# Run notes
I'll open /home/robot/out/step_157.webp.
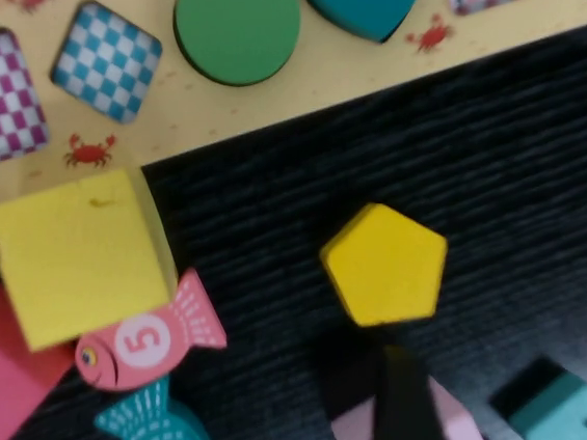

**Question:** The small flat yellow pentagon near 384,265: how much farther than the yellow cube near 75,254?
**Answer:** About 1.2 inches

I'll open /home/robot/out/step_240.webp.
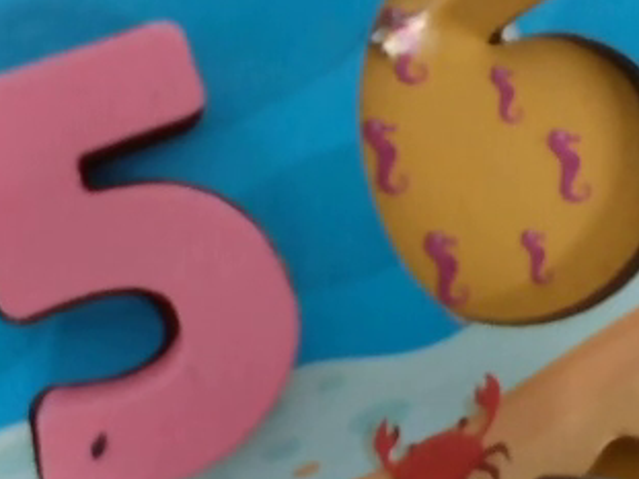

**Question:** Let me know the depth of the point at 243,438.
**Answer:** About 4.4 inches

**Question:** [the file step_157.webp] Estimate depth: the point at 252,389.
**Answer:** About 7.6 inches

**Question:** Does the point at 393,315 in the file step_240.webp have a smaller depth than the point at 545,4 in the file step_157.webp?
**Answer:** Yes

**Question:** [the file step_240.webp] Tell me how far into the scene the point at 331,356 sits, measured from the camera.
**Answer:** About 4.7 inches

